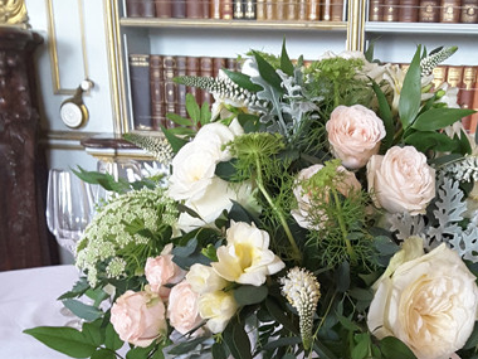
### Is the floral arrangement further back in the scene than the wine glass at x=68, y=207? True or false?
false

### What distance is the cream rose at x=427, y=304 from the camera at, in inches? Leave out the unit.
27.8

### What depth would a depth sensor at the camera report for pixel x=284, y=237, in inches? Leave out the unit.
30.2

### Report the depth value at pixel x=154, y=200. Give it in inches. Leave out the unit.
32.6

### I'd like the distance from the camera to pixel x=352, y=292. Give it in inches. Leave out the unit.
29.8

### Could you tell me how far apart the cream rose at x=427, y=304 and the wine glass at x=68, y=207 really are, in inches? Leave out the unit.
30.0

